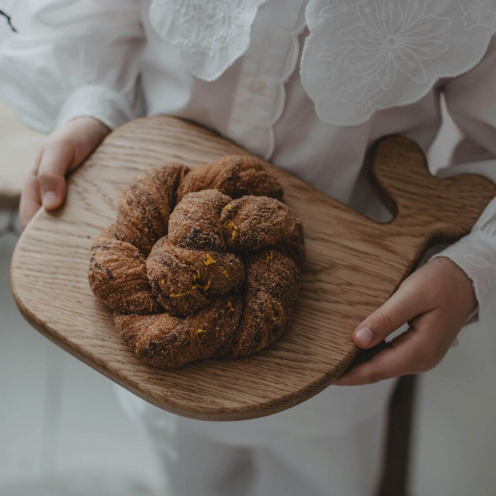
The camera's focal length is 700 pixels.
The real-world width of the braided pastry knot is close to 12.0 cm.
